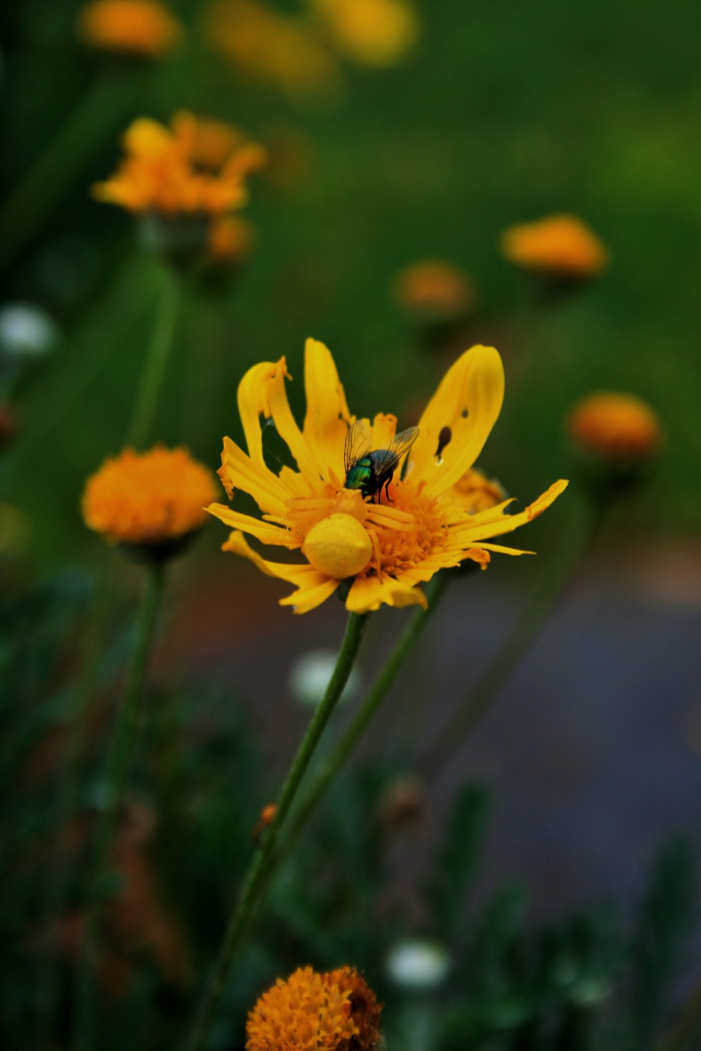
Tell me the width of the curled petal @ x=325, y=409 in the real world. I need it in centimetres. about 0.4 centimeters
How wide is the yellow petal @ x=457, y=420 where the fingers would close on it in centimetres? about 0.7 centimeters
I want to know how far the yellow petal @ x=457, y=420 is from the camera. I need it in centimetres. about 17.0 centimeters
